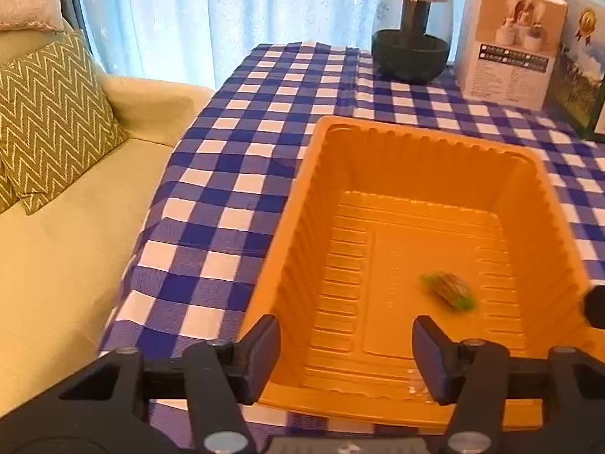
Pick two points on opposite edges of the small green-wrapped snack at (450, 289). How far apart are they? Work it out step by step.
True size ~ 4.5 cm
Edge pixels: (428, 273), (475, 307)
Size in the image = sqrt((475 - 428)**2 + (307 - 273)**2) = 58 px
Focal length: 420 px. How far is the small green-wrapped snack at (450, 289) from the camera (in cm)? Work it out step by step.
Distance = focal length * true size / size in the image = 420 * 4.5 / 58 = 32.6 cm
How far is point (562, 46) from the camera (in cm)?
56.5
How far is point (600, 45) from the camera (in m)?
0.46
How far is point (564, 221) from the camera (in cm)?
29.6
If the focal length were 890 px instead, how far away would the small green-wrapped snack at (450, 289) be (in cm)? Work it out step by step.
Distance = focal length * true size / size in the image = 890 * 4.5 / 58 = 69.1 cm
